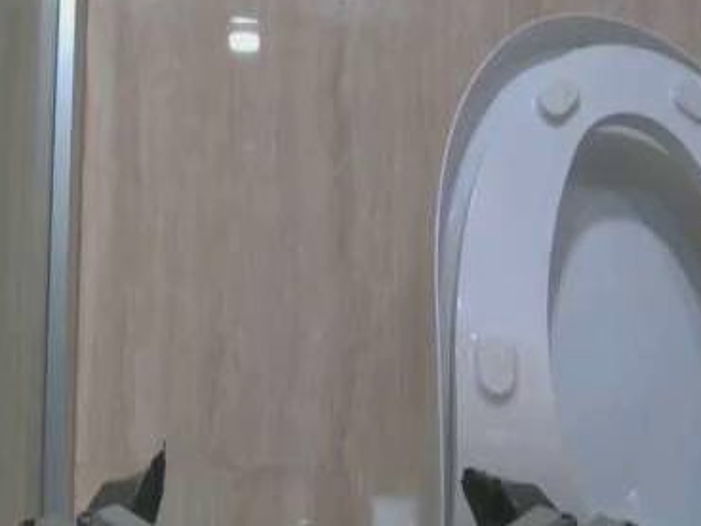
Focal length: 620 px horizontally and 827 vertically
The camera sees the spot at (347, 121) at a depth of 32.3 inches.
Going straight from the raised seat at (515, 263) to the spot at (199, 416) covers 15.5 inches.
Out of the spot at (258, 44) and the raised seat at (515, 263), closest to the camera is the raised seat at (515, 263).
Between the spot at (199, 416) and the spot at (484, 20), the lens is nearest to the spot at (199, 416).
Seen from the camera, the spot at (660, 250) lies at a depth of 24.3 inches.
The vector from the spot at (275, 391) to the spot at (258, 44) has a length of 13.6 inches.
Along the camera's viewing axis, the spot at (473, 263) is 21.1 inches out.
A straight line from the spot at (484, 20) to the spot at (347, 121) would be 8.6 inches long.
